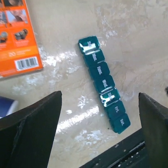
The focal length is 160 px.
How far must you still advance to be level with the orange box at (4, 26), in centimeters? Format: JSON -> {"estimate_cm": 15.4}
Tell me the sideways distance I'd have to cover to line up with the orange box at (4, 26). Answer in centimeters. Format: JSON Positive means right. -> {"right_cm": -16.7}
